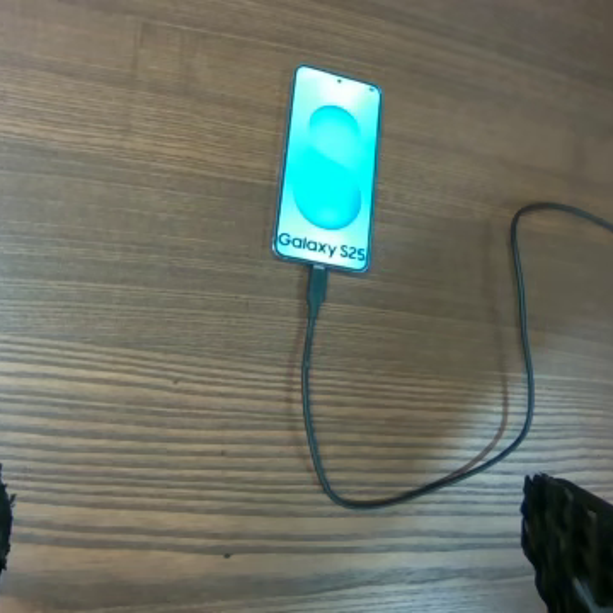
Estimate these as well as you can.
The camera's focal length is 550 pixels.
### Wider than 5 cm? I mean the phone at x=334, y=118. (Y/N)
Y

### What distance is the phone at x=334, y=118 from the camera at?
39.9 cm

